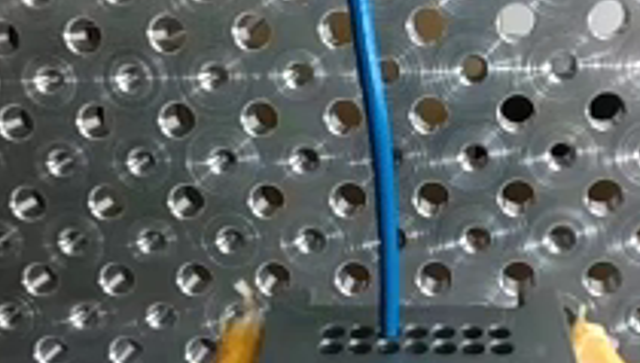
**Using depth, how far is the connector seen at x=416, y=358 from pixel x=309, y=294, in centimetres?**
11.3 centimetres.

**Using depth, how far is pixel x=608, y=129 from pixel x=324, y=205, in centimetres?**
6.9 centimetres.

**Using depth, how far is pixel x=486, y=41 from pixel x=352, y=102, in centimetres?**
3.5 centimetres.

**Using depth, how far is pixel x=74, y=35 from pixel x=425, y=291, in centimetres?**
10.3 centimetres.

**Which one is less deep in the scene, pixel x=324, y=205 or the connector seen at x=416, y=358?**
The connector seen at x=416, y=358.

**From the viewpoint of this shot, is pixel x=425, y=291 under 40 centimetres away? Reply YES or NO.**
YES.

